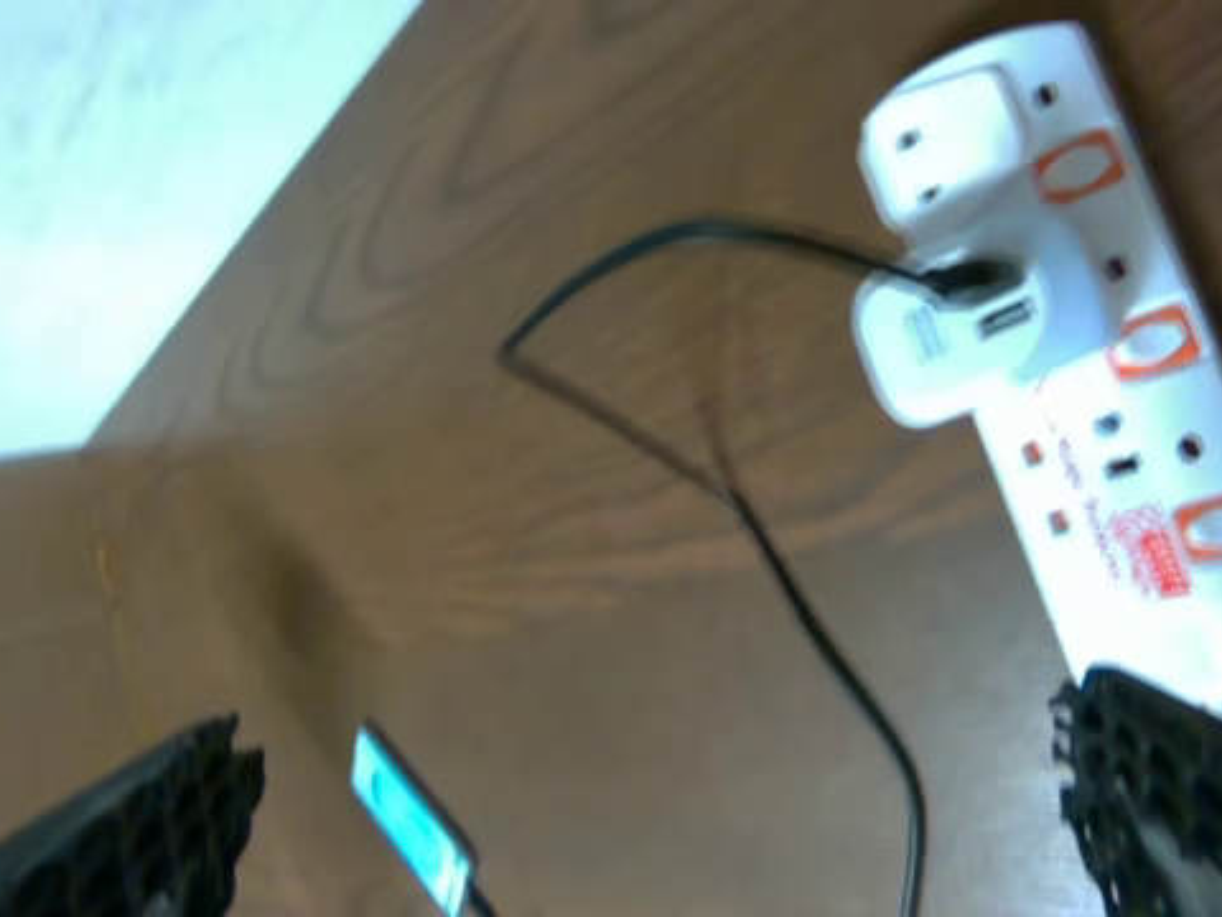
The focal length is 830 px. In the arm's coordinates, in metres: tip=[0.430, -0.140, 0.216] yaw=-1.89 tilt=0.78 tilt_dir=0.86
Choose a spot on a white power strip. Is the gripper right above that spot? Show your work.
White power strip: pixel (1149, 510)
Spot straight below the gripper: (1091, 494)
Error right in the image ~ 0.015 m
Error up in the image ~ -0.002 m
Image right, in the arm's axes = (cos(yaw), sin(yaw)) = (cos(-1.89), sin(-1.89)) = (-0.314, -0.949)
Image up, in the arm's axes = (-sin(yaw), cos(yaw)) = (0.949, -0.314)
Move = error right * image right + error up * image up = 0.015 * (-0.314, -0.949) + (-0.002) * (0.949, -0.314) = (-0.007, -0.014) m
Goal = tip + move = (0.430, -0.140) + (-0.007, -0.014) = (0.423, -0.154) m
Distance to move = sqrt((-0.007)**2 + (-0.014)**2) = 0.016 m
Lined up (within 0.02 m)? 0.016 < 0.02, so yes
